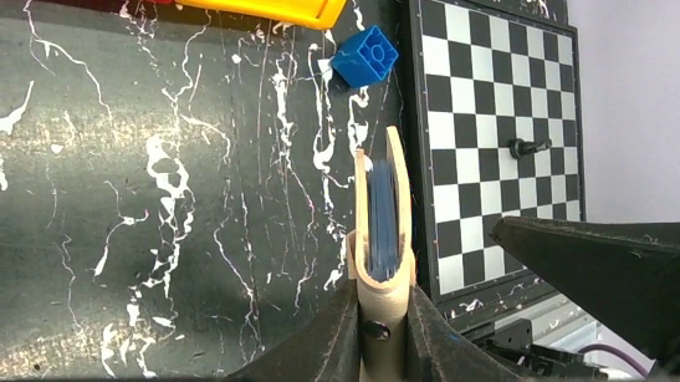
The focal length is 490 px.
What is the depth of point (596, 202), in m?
0.706
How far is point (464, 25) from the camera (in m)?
0.496
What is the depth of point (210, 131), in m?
0.348
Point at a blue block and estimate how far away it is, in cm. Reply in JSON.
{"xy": [363, 60], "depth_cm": 38.6}
